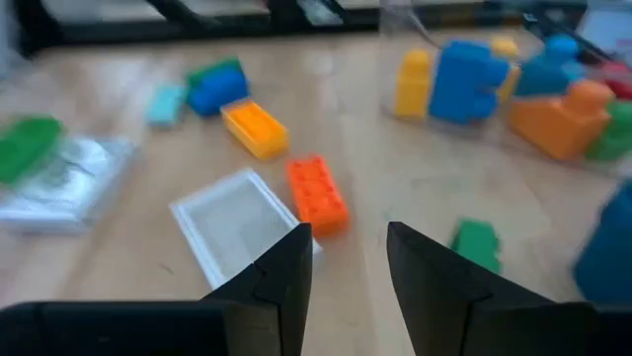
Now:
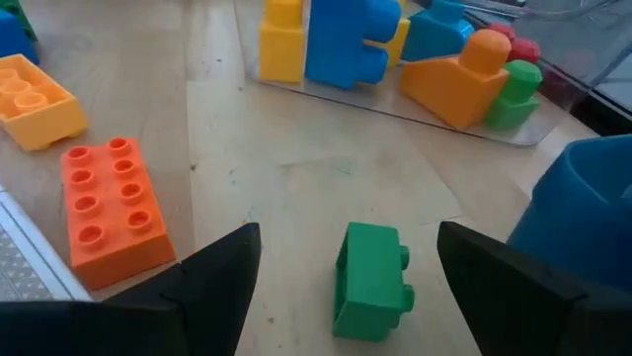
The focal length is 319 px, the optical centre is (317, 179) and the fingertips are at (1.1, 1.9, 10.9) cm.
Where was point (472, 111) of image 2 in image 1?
[570, 146]
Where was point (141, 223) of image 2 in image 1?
[336, 209]
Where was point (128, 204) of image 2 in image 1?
[329, 197]
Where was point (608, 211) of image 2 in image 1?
out of view
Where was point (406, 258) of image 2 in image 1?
[498, 244]
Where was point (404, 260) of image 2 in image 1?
[495, 244]
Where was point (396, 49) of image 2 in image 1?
[507, 89]
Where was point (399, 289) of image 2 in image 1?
[491, 259]
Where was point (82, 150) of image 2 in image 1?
[298, 163]
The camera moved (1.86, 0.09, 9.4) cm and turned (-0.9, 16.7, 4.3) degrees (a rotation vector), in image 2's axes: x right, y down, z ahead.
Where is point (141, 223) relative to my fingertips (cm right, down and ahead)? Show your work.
Match in image 1: (336, 209)
Lens distortion: small
Without the rotation = (336, 209) rotated by (0.9, -16.7, -4.3) degrees = (244, 207)
Disparity in x = 244 − 141 = 103 px
Pixels from centre = 244 − 317 = -73 px
Depth = (focal length × move right − pixels from centre × move ahead) ÷ disparity = (319 × 1.86 − (-73) × 9.4) ÷ 103 = (593.34 − (-686.2)) ÷ 103 = 1279.54 ÷ 103 = 12.4 cm
Right of the camera = (x − centre x) × depth ÷ focal length = (141 − 317) × 12.4 ÷ 319 = -6.8 cm
Down from the camera = (y − centre y) × depth ÷ focal length = (223 − 179) × 12.4 ÷ 319 = 1.7 cm
From the fingertips = (right, down, depth) − fingertips = (-6.8, 1.7, 12.4) − (1.1, 1.9, 10.9) = (-7.9, -0.2, 1.5) cm
Is that point where the fingertips would close? no
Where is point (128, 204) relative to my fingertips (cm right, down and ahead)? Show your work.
Match in image 1: (329, 197)
Lens distortion: small
Without the rotation = (329, 197) rotated by (0.9, -16.7, -4.3) degrees = (236, 195)
Disparity in x = 236 − 128 = 108 px
Pixels from centre = 236 − 317 = -81 px
Depth = (focal length × move right − pixels from centre × move ahead) ÷ disparity = (319 × 1.86 − (-81) × 9.4) ÷ 108 = (593.34 − (-761.4)) ÷ 108 = 1354.74 ÷ 108 = 12.5 cm
Right of the camera = (x − centre x) × depth ÷ focal length = (128 − 317) × 12.5 ÷ 319 = -7.4 cm
Down from the camera = (y − centre y) × depth ÷ focal length = (204 − 179) × 12.5 ÷ 319 = 1.0 cm
From the fingertips = (right, down, depth) − fingertips = (-7.4, 1.0, 12.5) − (1.1, 1.9, 10.9) = (-8.5, -0.9, 1.6) cm
Is that point where the fingertips would close? no
